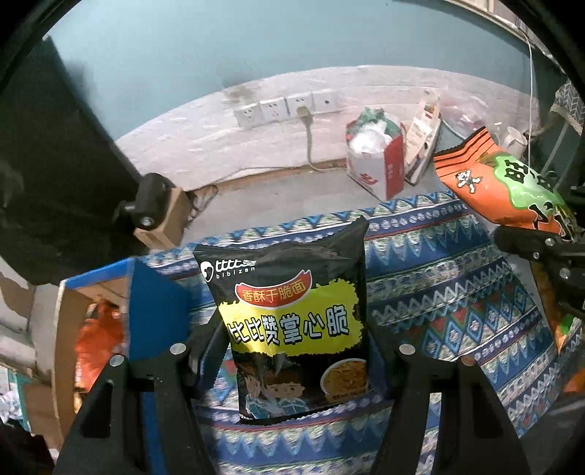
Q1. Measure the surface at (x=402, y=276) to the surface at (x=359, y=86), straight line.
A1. 626 mm

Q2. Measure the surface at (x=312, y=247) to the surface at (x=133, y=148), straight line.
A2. 922 mm

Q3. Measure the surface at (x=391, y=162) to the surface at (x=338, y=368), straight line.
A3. 628 mm

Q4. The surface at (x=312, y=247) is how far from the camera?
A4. 96 mm

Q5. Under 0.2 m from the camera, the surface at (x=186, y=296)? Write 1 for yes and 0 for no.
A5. 0

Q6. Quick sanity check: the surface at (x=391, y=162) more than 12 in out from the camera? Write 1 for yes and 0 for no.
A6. 1

